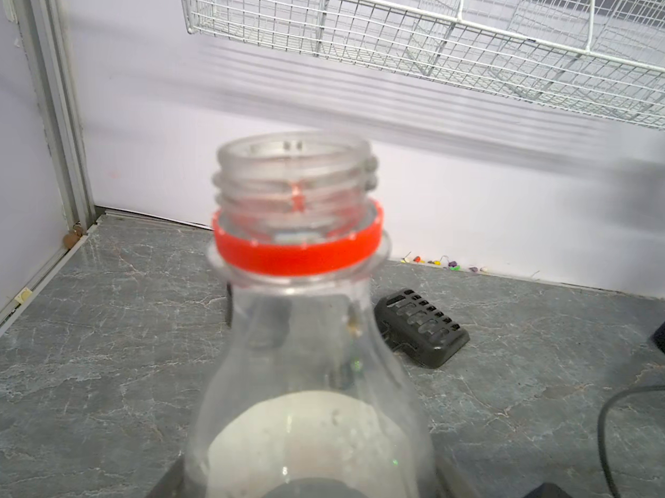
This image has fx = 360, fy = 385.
Distance of the point at (165, 173) relative to the point at (64, 199) in cm? Tell me briefly.

Close to 15.0 centimetres.

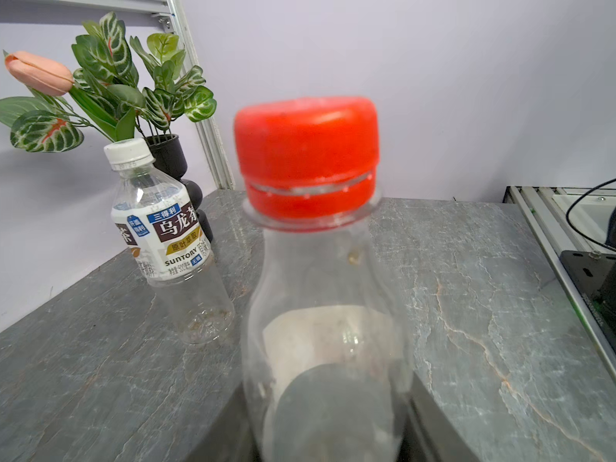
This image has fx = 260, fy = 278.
Distance of the point at (561, 114) relative to the point at (287, 60) in cm? Tell me briefly.

Close to 53.2 centimetres.

